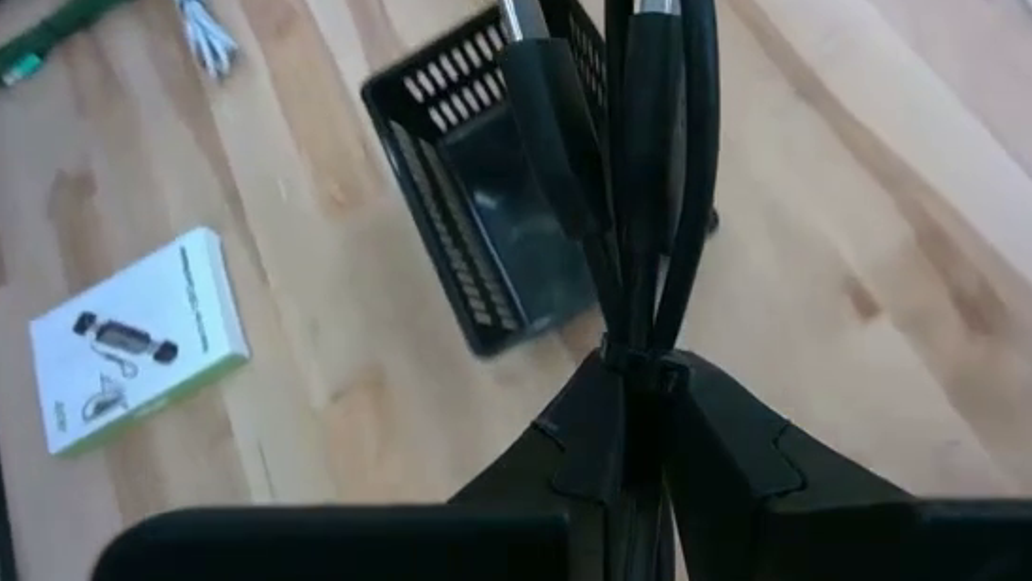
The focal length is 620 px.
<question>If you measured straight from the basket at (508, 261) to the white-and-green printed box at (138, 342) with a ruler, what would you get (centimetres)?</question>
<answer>Around 20.9 cm</answer>
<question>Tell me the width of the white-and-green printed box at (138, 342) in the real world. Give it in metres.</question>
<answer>Around 0.118 m</answer>
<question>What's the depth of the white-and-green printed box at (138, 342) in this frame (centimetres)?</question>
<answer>Around 32.9 cm</answer>
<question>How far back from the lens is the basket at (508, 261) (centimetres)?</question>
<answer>Around 31.0 cm</answer>
